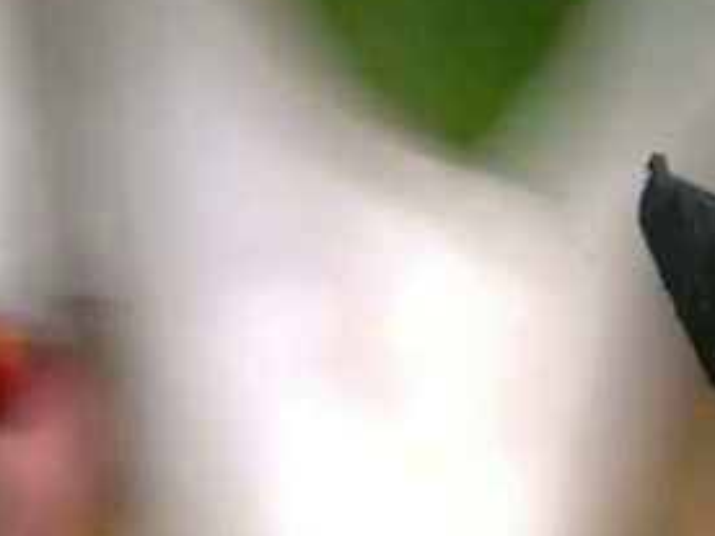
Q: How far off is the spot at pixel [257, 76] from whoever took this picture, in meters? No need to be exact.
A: 0.37 m
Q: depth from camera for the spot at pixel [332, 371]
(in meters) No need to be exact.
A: 0.44 m
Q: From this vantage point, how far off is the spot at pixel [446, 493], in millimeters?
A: 470 mm
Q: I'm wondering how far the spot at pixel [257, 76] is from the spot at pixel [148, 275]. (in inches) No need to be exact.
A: 5 in
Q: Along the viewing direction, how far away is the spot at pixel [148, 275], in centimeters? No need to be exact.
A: 44 cm
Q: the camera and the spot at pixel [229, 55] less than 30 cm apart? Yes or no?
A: no
